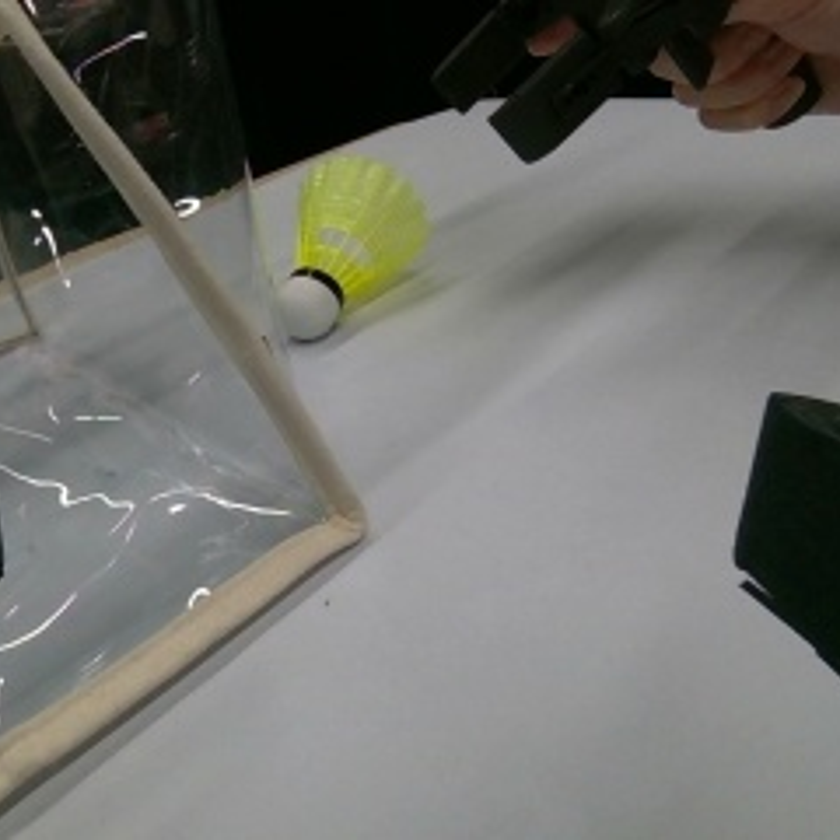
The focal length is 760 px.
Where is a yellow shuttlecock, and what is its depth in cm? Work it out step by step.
Position in the image: (362, 218)
Edge pixels: (342, 312), (375, 161)
Apparent span = √((375 - 342)² + (312 - 161)²) = 155 px
Real span ≈ 7.2 cm
Depth = focal length × real span / apparent span = 760 × 7.2 / 155 = 35.3 cm
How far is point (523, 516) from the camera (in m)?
0.212
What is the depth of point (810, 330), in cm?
27.5
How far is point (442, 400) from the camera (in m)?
0.271
